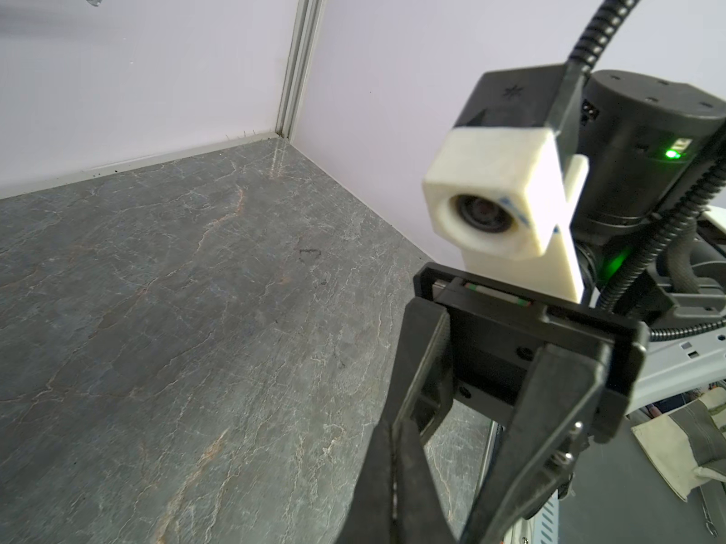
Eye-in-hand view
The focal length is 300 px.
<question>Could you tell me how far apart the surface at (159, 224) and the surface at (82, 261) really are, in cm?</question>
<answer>Straight line: 10.3 centimeters.</answer>
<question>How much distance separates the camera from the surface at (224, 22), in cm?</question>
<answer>55.4 centimeters, roughly.</answer>
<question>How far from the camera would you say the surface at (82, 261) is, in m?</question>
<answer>I'd estimate 0.417 meters.</answer>
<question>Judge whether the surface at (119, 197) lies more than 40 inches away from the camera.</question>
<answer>no</answer>
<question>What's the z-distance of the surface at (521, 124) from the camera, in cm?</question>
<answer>Looks like 7.2 centimeters.</answer>
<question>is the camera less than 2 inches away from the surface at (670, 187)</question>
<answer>no</answer>
